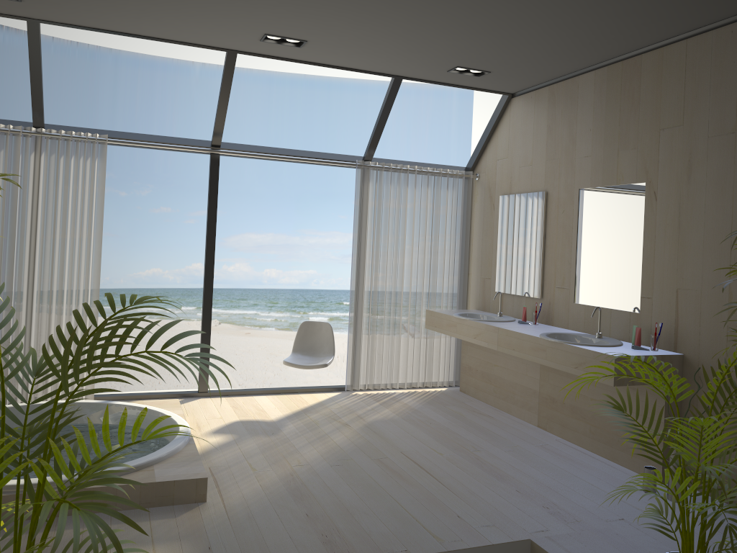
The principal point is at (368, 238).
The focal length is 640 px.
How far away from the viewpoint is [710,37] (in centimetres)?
380

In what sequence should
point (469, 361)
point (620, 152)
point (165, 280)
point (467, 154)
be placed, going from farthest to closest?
point (467, 154), point (165, 280), point (469, 361), point (620, 152)

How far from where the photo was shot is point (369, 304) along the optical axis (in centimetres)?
577

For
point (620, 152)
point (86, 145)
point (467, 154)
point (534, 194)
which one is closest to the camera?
point (620, 152)

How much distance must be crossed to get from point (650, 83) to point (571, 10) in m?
0.92

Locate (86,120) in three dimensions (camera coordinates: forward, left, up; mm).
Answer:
(14266, 6309, 2633)

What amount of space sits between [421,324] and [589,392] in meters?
1.88

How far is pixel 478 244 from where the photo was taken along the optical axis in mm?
6121

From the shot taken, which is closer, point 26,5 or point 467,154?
point 26,5

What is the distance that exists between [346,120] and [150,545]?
46.0 feet

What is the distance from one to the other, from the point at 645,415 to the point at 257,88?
14.4 m

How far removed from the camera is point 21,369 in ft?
5.60

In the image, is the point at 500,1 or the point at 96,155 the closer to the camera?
the point at 500,1

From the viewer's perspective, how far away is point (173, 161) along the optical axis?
49.6 feet

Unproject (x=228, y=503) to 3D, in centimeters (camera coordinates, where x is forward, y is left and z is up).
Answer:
(323, 71, -134)

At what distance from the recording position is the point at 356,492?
11.3 feet

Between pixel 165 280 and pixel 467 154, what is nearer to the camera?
pixel 165 280

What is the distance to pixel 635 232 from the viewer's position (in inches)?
168

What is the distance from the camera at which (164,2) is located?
12.7 feet

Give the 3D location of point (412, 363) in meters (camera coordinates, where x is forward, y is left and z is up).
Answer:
(5.93, -0.41, -1.17)

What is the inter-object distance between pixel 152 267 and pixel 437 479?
493 inches

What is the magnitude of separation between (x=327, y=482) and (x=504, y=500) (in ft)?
3.19

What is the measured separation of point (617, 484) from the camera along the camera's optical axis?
376 centimetres
